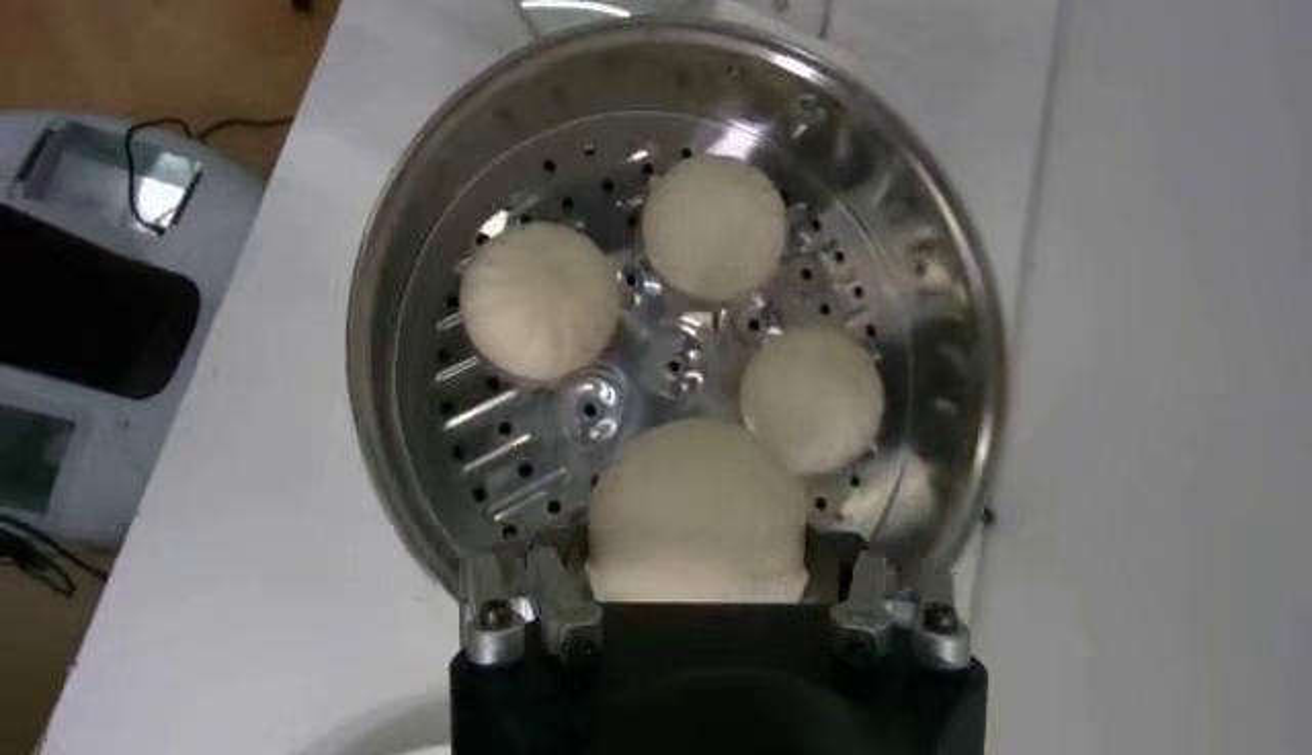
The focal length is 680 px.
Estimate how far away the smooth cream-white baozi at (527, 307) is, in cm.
32.3
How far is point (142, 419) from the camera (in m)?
0.855
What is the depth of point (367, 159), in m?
0.496
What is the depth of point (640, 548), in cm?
22.2
